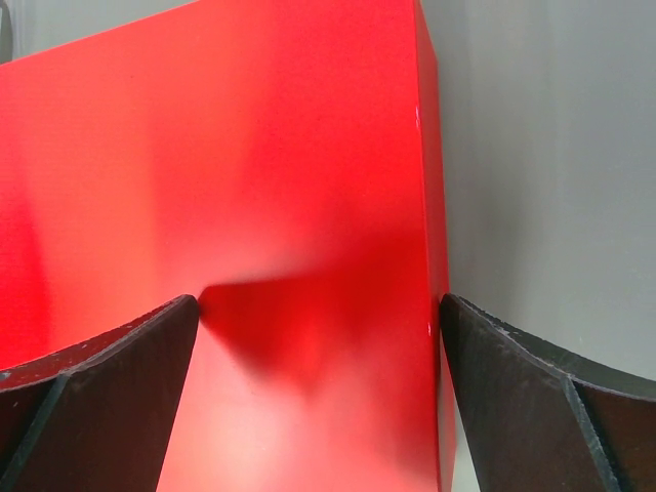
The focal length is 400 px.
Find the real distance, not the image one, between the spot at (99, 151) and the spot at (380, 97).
Straight line: 4.5 inches.
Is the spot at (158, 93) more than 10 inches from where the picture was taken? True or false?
False.
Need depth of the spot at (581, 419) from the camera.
The spot at (581, 419) sits about 2.6 inches away.
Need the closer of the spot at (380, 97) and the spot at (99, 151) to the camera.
the spot at (380, 97)
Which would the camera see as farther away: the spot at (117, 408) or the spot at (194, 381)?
The spot at (194, 381), I'd say.
